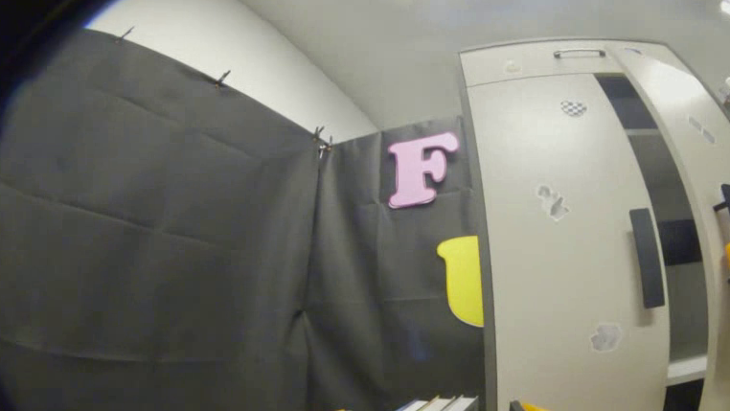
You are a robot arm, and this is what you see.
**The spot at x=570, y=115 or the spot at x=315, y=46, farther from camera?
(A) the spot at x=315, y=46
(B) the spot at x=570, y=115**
A

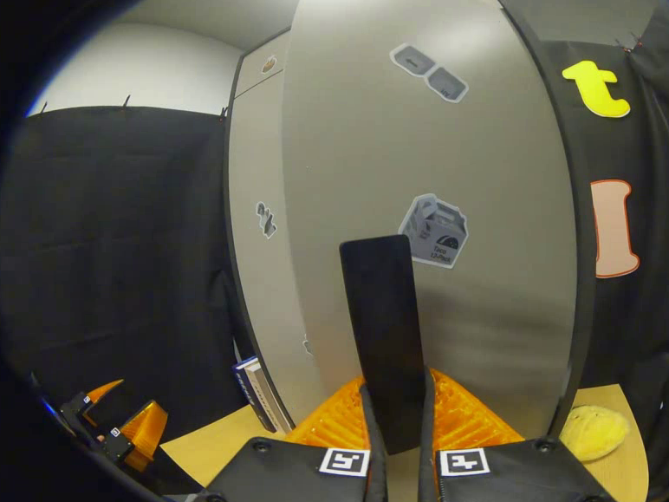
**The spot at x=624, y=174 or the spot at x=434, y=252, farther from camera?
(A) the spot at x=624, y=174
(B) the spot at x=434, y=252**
A

